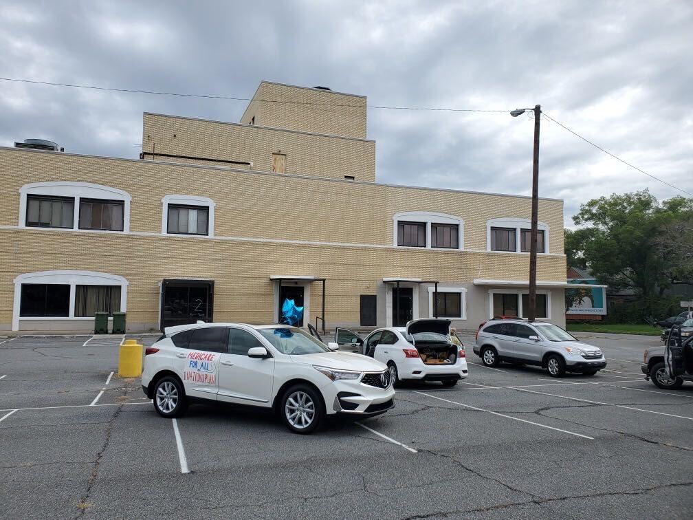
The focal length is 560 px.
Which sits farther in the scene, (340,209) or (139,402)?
(340,209)

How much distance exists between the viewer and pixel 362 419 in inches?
365

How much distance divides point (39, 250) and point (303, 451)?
2403 centimetres

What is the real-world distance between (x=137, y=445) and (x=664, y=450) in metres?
7.05

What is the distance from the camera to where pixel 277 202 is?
31.1m

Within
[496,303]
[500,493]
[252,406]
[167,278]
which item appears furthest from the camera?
[496,303]

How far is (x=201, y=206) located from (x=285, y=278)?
19.0ft

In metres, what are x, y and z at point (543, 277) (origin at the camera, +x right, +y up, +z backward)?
(13.16, -1.17, -37.66)

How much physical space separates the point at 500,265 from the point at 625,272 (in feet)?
112

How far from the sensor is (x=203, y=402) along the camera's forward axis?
909 centimetres

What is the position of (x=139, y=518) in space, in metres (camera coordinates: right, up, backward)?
(-1.83, -2.28, -4.98)

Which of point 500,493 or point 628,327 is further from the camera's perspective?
point 628,327

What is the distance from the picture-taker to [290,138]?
36.4 meters

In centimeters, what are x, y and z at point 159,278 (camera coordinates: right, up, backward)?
(-939, -95, -2834)

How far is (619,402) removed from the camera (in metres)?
11.6

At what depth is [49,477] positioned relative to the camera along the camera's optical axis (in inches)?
242

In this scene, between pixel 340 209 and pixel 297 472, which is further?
pixel 340 209

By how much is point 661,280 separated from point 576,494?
2406 inches

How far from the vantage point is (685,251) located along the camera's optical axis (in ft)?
148

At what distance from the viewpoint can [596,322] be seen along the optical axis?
57.2 meters

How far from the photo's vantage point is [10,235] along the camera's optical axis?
26219mm

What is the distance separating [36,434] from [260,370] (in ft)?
10.9

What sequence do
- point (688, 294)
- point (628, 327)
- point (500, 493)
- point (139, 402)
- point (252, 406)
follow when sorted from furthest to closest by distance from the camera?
point (688, 294) > point (628, 327) > point (139, 402) > point (252, 406) > point (500, 493)
